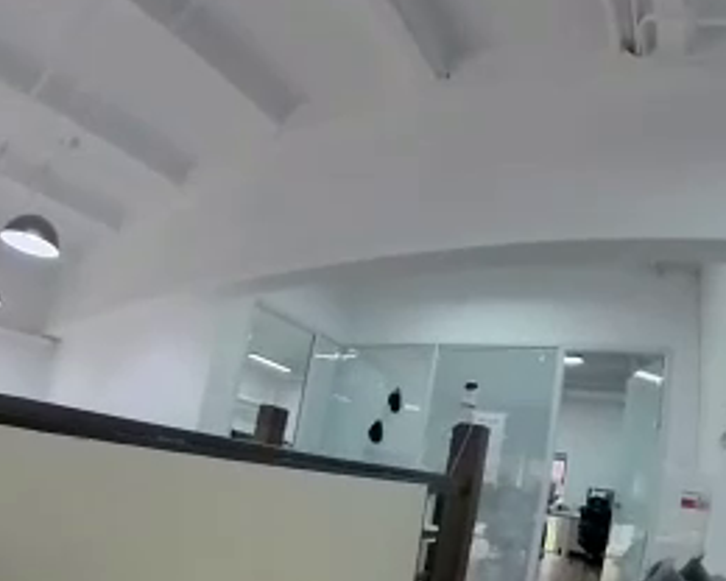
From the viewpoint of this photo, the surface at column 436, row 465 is 148.7 in away.
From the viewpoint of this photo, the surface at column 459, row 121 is 110.1 in away.
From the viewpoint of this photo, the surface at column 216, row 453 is 25.1 in away.
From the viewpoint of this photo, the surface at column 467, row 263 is 94.1 in away.
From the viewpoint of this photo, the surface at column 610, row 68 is 93.9 in away.
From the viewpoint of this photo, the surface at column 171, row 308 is 159.8 in away.
